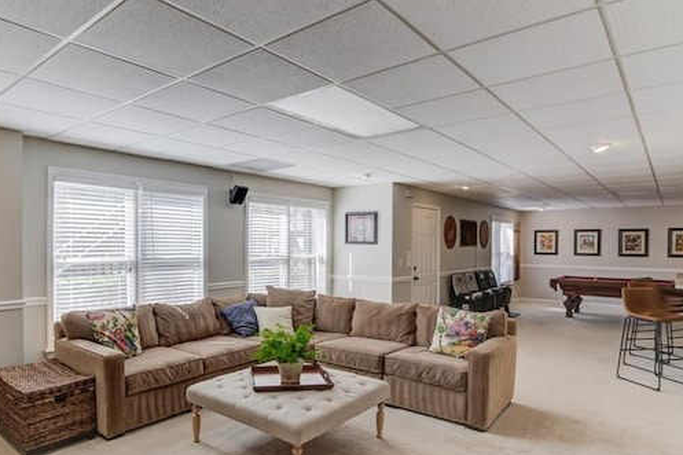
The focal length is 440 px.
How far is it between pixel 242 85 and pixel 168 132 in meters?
1.39

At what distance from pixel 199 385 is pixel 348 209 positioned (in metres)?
4.36

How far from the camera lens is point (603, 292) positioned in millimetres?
8222

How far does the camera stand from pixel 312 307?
5.03m

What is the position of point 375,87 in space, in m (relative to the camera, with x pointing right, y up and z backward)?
(0.20, 0.82, -2.62)

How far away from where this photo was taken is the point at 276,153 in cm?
449

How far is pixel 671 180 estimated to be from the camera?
20.5 feet

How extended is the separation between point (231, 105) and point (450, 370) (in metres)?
2.58

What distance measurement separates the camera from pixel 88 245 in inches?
164

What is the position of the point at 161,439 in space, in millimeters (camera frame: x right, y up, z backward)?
(-1317, -1549, -3068)

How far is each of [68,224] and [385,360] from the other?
322cm

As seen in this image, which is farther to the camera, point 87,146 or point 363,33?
point 87,146

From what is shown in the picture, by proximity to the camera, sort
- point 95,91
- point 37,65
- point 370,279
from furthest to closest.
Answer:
point 370,279
point 95,91
point 37,65

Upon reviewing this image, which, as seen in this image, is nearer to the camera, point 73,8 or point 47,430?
point 73,8

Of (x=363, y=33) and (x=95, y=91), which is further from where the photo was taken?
(x=95, y=91)

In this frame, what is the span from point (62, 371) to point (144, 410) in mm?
709

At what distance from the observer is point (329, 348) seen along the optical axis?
4.18 meters

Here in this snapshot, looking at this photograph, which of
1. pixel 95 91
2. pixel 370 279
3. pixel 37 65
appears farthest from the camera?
pixel 370 279

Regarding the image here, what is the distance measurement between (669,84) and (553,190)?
4.96m

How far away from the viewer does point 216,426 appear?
129 inches

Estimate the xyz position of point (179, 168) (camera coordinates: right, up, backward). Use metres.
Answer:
(-1.88, 0.68, -5.02)

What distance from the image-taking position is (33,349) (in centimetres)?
377

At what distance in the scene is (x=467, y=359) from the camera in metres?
3.47
